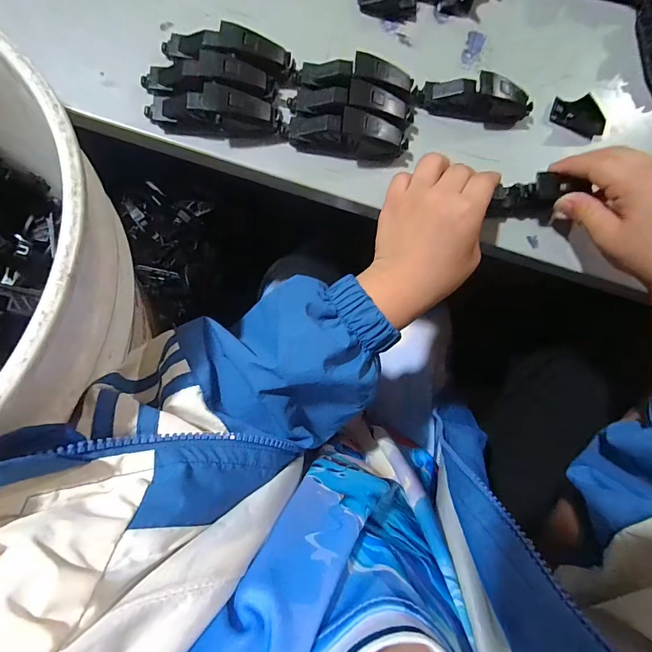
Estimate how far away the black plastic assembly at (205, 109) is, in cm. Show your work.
Endpoints: (145, 107), (281, 117)
Physical size ≈ 8.3 cm
Size in pixels = √((281 - 145)² + (117 - 107)²) = 136 px
Focal length ≈ 380 px
Distance from the camera = focal length × physical size / size in pixels = 380 × 8.3 / 136 = 23.2 cm
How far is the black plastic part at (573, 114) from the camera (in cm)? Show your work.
Endpoints: (548, 119), (605, 119)
Physical size ≈ 4.1 cm
Size in pixels = 605 - 548 = 57 px
Distance from the camera = focal length × physical size / size in pixels = 380 × 4.1 / 57 = 27.3 cm
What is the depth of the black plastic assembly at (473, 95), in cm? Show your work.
Endpoints: (416, 90), (532, 110)
Physical size ≈ 8.0 cm
Size in pixels = √((532 - 416)² + (110 - 90)²) = 118 px
Distance from the camera = focal length × physical size / size in pixels = 380 × 8.0 / 118 = 25.8 cm
